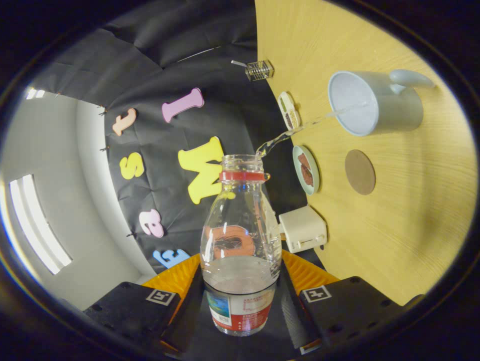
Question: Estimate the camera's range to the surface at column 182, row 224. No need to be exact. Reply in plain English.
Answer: The camera is 96 centimetres from the surface at column 182, row 224.

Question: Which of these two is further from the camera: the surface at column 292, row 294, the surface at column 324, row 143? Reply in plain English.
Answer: That's the surface at column 324, row 143.

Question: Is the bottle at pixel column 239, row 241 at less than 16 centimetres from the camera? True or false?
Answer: true

